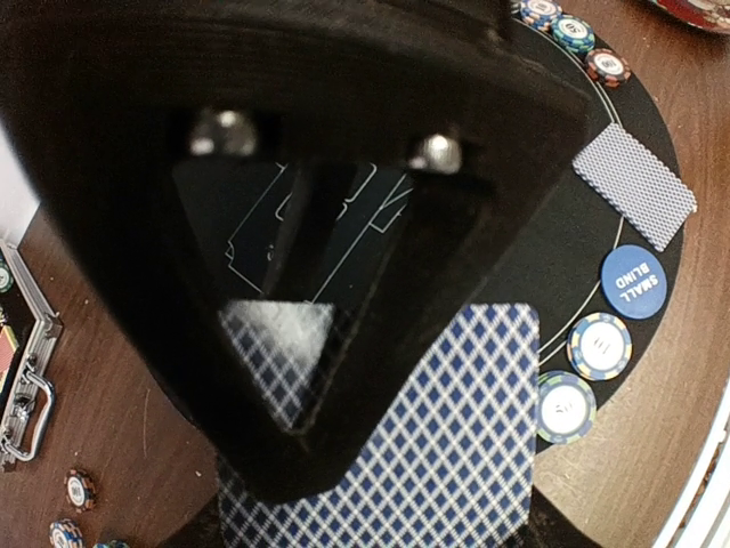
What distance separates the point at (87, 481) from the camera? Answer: About 24.1 centimetres.
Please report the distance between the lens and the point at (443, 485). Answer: Its depth is about 6.5 centimetres.
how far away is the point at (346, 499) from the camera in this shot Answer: Its depth is about 6.4 centimetres.
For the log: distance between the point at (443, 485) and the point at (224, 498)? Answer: Somewhere around 4.3 centimetres.
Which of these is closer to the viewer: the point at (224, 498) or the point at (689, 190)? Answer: Going with the point at (224, 498).
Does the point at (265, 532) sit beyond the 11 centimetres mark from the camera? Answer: no
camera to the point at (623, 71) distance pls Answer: It's 24.0 centimetres away.
